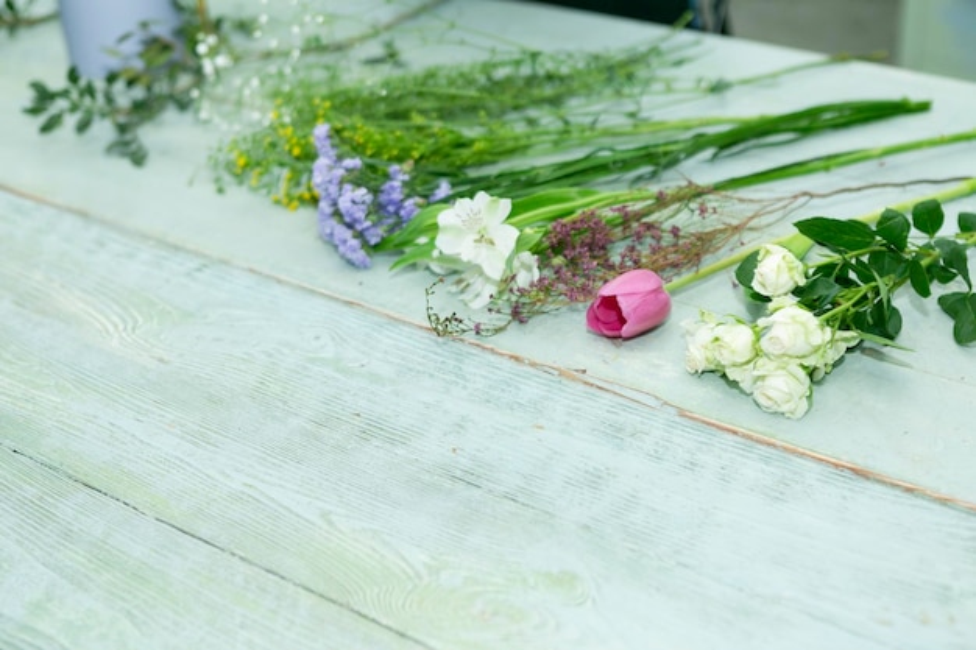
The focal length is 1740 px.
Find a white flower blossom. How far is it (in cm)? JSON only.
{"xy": [477, 233], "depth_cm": 127.3}
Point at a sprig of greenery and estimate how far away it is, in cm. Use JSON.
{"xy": [123, 94], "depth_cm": 178.2}
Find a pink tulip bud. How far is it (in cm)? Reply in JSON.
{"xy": [629, 304], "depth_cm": 123.5}
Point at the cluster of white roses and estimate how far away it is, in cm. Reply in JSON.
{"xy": [769, 342], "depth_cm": 116.2}
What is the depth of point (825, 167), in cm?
146.5
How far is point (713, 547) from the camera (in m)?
1.092
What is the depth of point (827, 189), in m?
1.448
